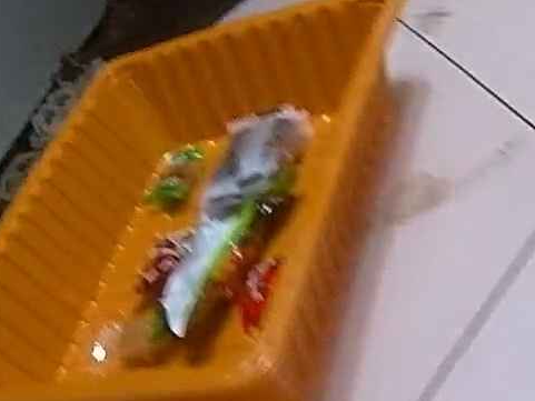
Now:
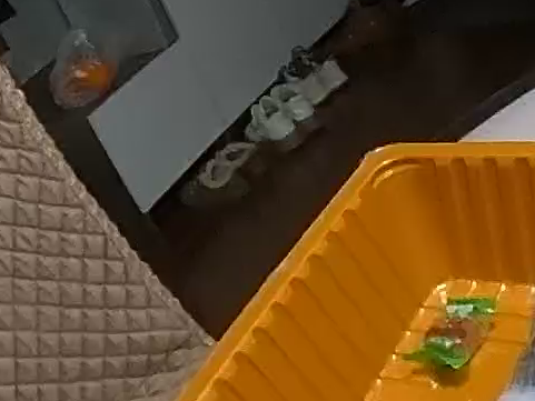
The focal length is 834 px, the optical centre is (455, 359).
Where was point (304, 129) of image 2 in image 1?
hidden
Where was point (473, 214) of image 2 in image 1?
[179, 94]
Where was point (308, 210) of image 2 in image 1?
hidden
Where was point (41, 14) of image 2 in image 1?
out of view
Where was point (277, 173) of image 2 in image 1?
hidden
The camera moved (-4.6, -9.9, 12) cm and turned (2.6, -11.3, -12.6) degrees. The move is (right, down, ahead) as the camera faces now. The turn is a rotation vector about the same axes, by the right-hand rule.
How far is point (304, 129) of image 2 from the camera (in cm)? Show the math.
In image 1: hidden, so can't triangulate
Depth by eye ~ 230.0 cm
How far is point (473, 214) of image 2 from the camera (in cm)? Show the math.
In image 1: (179, 94)
Lens distortion: too large to triangulate
Depth by eye ~ 39.1 cm
